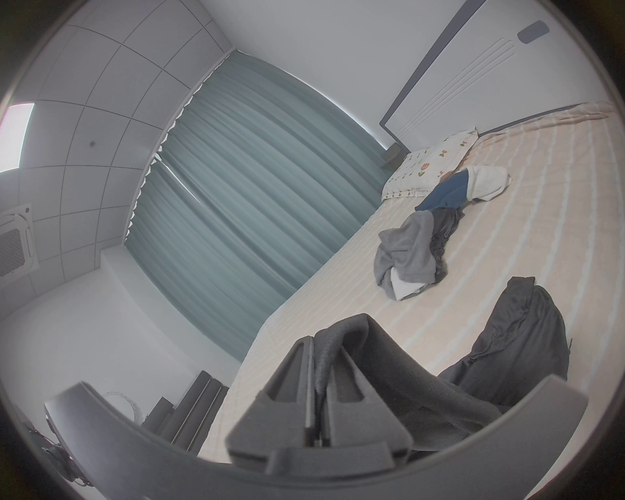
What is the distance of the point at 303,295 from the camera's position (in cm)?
119.2

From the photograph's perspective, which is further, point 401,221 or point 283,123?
point 283,123

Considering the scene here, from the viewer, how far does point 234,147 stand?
1.488 meters

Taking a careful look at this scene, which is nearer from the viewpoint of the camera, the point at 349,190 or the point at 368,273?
the point at 368,273

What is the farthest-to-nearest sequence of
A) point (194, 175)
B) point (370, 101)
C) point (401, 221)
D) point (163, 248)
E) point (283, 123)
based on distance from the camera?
1. point (163, 248)
2. point (194, 175)
3. point (283, 123)
4. point (370, 101)
5. point (401, 221)

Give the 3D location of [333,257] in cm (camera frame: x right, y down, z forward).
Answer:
(17.3, 6.0, 131.6)

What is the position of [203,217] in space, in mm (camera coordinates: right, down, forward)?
(-1229, -371, 1696)

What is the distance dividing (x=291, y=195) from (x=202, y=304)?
1.858 meters

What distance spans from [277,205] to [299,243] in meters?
0.438

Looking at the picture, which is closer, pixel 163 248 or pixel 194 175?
pixel 194 175

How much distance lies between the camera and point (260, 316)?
6.420ft

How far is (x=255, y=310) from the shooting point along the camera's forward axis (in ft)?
6.366

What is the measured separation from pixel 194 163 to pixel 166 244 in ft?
3.720

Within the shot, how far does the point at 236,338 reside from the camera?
6.865ft

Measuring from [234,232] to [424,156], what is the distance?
179.2 centimetres

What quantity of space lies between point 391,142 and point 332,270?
1.209m

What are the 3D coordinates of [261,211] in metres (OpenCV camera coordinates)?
(-0.504, -0.395, 1.640)

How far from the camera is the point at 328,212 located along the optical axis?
1600 millimetres

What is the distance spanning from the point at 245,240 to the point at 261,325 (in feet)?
3.571

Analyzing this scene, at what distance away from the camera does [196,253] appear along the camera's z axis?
71.36 inches

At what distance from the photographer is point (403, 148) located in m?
1.121

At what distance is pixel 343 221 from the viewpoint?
5.286 feet

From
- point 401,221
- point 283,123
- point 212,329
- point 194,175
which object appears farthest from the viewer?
point 212,329
